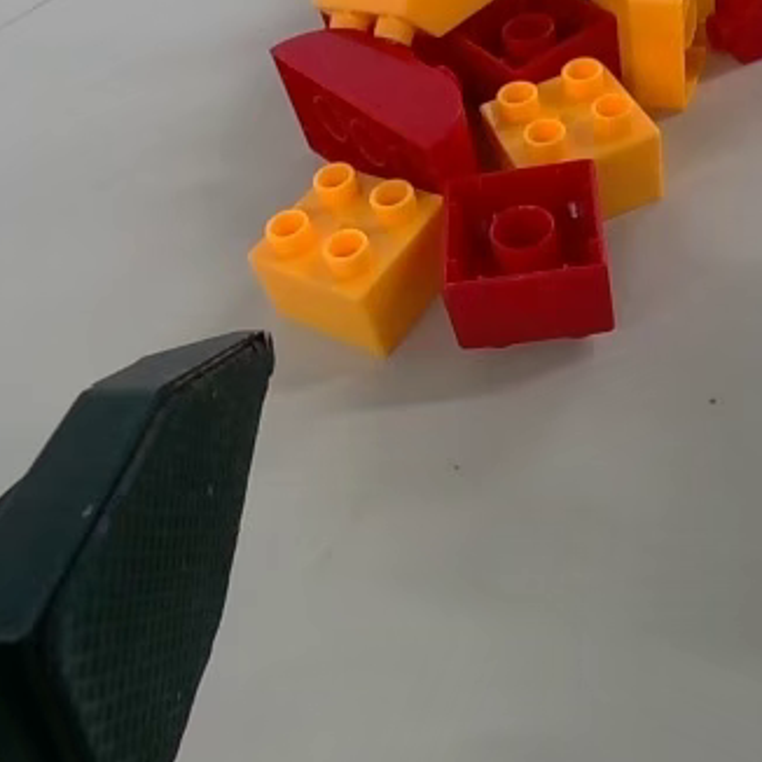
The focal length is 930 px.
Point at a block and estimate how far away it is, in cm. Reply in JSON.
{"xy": [344, 262], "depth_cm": 16.9}
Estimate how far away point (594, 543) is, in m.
0.14
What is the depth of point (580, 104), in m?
0.19
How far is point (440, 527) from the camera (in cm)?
15.3
